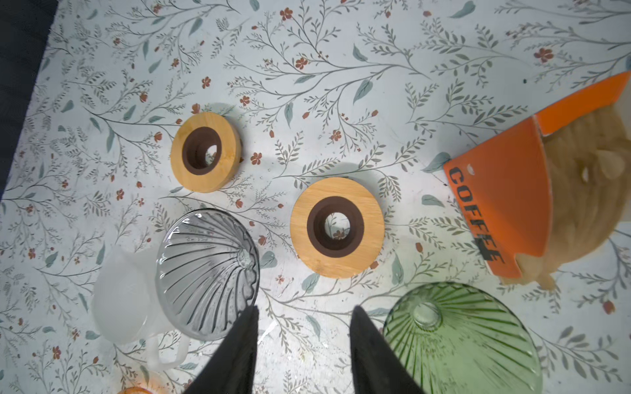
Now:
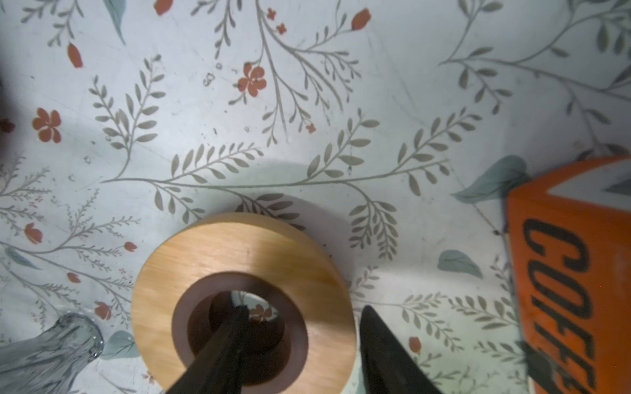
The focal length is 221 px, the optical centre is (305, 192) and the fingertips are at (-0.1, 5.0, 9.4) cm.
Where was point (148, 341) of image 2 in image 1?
[296, 231]
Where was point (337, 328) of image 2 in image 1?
[375, 217]
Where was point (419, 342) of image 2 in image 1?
[421, 245]
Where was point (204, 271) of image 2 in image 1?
[322, 197]
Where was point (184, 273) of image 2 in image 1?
[314, 198]
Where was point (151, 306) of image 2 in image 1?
[299, 215]
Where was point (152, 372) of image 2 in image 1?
[296, 248]
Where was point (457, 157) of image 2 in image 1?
[420, 155]
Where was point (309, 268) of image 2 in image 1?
[363, 192]
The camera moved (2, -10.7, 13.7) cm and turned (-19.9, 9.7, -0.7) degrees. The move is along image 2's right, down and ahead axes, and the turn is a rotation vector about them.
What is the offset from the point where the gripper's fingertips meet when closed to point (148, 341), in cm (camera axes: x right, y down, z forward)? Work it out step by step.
Match in image 1: (296, 231)
Lens distortion: small
Without the rotation = (296, 231) rotated by (19.9, -9.7, 0.7) degrees = (258, 153)
Disparity in y = 153 - 341 = -188 px
Pixels from centre = 153 - 192 = -39 px
Depth = (focal length × move down - pixels from centre × move ahead) / disparity = (221 × (-10.7) - (-39) × 13.7) / (-188) = (-2364.7 - (-534.3)) / (-188) = -1830.4 / (-188) = 9.7 cm
Right of the camera ≈ -6.9 cm
Down from the camera ≈ 6.2 cm
From the fingertips = (right, down, depth) - fingertips = (-6.9, 6.2, 9.7) - (-0.1, 5.0, 9.4) = (-6.8, 1.2, 0.3) cm
Is that point where the fingertips would close? no
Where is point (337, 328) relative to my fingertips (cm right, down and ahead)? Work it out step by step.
Match in image 1: (375, 217)
Lens distortion: small
Without the rotation = (375, 217) rotated by (19.9, -9.7, 0.7) degrees = (336, 140)
Disparity in y = 140 - 328 = -188 px
Pixels from centre = 140 - 192 = -52 px
Depth = (focal length × move down - pixels from centre × move ahead) / disparity = (221 × (-10.7) - (-52) × 13.7) / (-188) = (-2364.7 - (-712.4)) / (-188) = -1652.3 / (-188) = 8.8 cm
Right of the camera ≈ 1.3 cm
Down from the camera ≈ 5.1 cm
From the fingertips = (right, down, depth) - fingertips = (1.3, 5.1, 8.8) - (-0.1, 5.0, 9.4) = (1.4, 0.1, -0.6) cm
Is that point where the fingertips would close? yes
